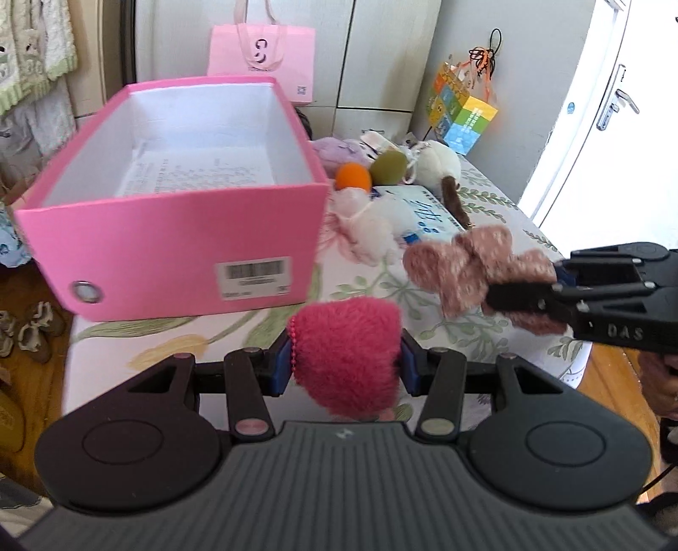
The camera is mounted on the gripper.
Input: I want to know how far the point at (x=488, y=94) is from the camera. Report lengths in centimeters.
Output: 76.8
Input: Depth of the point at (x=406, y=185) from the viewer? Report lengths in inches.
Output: 15.3
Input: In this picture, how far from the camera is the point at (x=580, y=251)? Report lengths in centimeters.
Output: 19.5
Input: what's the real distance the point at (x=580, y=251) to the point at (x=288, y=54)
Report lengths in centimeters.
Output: 90.3
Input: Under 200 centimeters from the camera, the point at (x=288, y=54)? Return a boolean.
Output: True
